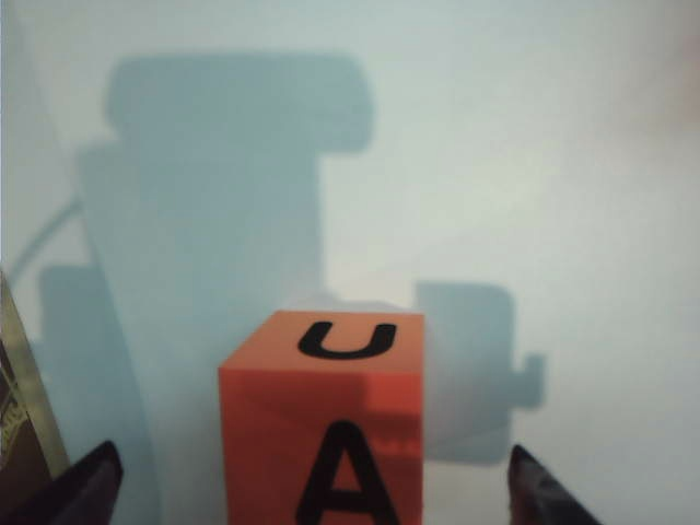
In the gripper's forward direction, the gap from the tips to the orange block measures 2.5 cm.
